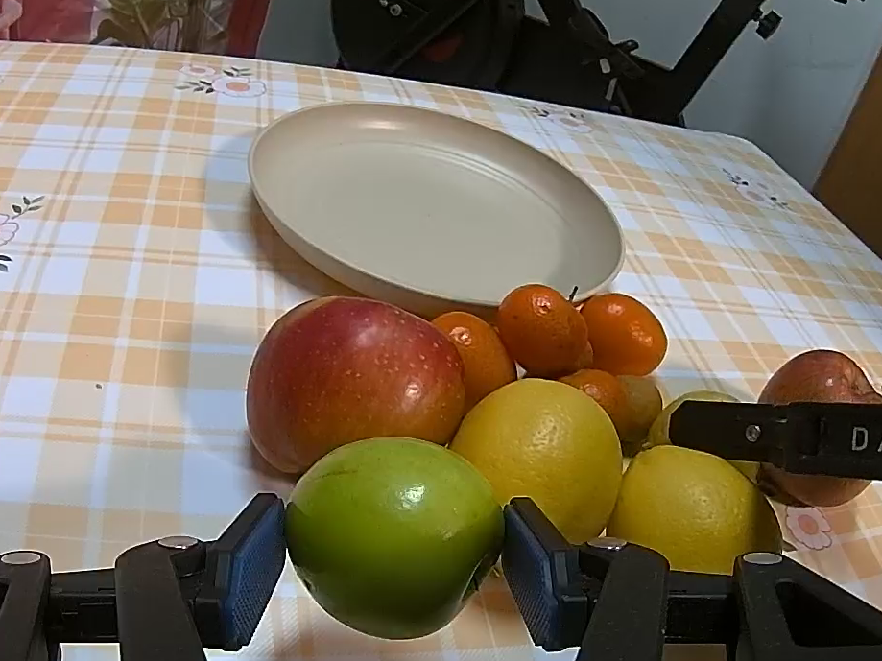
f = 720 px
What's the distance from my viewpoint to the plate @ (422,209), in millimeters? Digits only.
378

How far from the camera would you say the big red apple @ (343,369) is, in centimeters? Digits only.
20.4

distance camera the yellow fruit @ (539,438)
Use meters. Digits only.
0.204

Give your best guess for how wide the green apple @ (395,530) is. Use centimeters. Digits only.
4.1

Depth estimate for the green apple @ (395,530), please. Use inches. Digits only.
5.1

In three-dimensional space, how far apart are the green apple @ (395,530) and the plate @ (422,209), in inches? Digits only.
10.7

